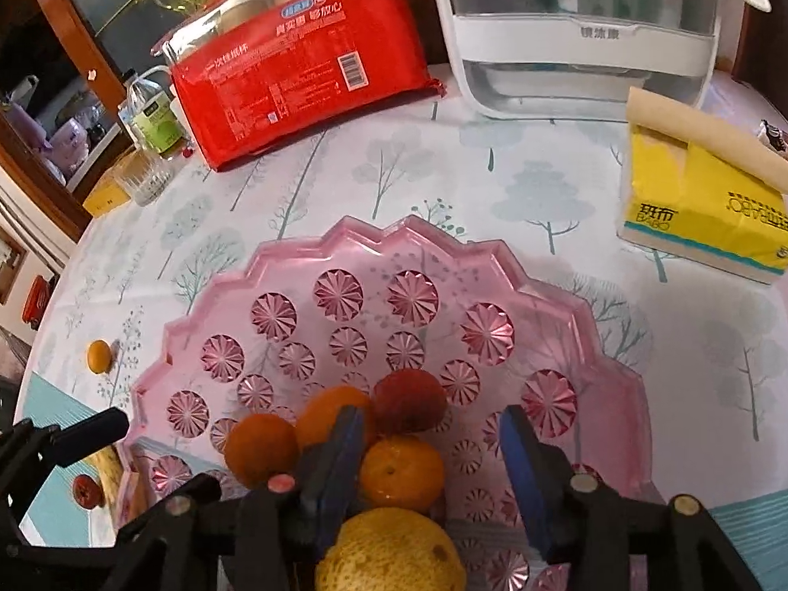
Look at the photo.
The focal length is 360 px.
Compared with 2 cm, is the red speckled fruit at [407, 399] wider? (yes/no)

Yes

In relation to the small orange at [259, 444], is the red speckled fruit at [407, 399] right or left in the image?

Right

